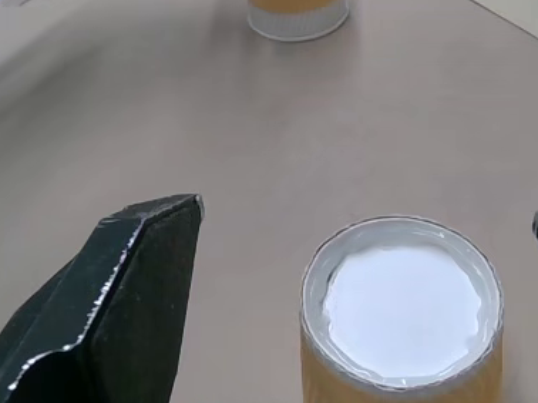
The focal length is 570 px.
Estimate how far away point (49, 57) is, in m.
0.388
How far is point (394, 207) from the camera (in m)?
0.268
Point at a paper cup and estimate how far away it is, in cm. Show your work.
Pixel: (402, 296)
Edge pixels: (302, 338), (501, 338)
Size in pixels = 501 − 302 = 199 px
Actual size ≈ 4.9 cm
Depth = focal length × actual size / size in pixels = 570 × 4.9 / 199 = 14.0 cm
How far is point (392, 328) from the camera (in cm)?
14.3
